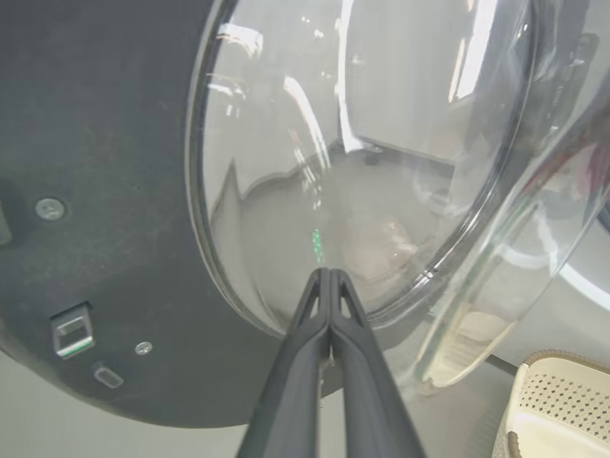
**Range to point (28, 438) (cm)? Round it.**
The depth is 39 cm.

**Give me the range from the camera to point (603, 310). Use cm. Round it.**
36 cm or so.

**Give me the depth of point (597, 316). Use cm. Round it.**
36 cm, roughly.

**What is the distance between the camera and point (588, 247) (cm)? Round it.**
35 cm, roughly.

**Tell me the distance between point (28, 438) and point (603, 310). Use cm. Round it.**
Close to 76 cm.

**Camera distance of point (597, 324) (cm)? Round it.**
I'd say 37 cm.

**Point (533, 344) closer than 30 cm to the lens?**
No.

